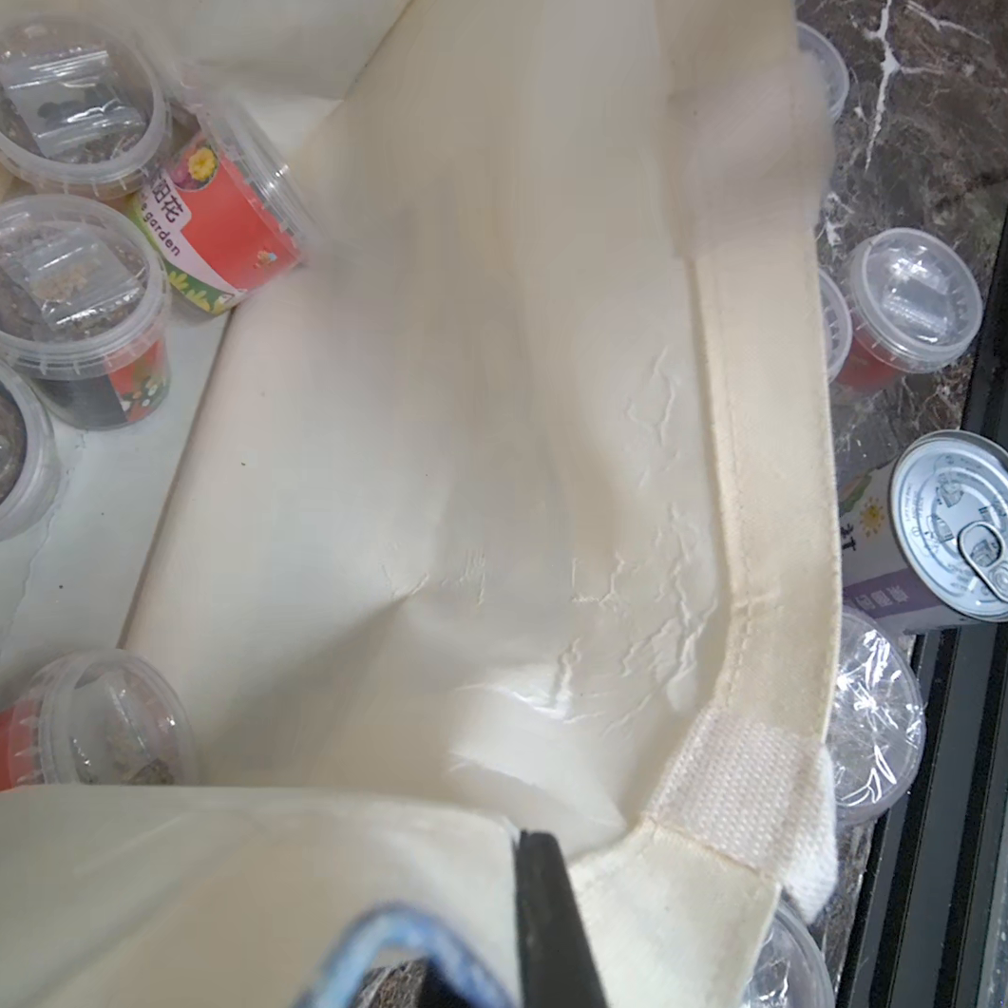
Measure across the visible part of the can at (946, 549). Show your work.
True size ≈ 7.4 cm
Endpoints: (932, 433), (956, 625)
Apparent size = sqrt((956 - 932)^2 + (625 - 433)^2) = 193 px
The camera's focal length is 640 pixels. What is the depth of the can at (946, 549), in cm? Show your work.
Distance from the camera = focal length * true size / apparent size = 640 * 7.4 / 193 = 24.5 cm
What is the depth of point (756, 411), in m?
0.17
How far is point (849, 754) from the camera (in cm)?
23.8
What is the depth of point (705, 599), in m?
0.17
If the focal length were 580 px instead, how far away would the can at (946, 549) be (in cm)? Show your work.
Distance from the camera = focal length * true size / apparent size = 580 * 7.4 / 193 = 22.2 cm
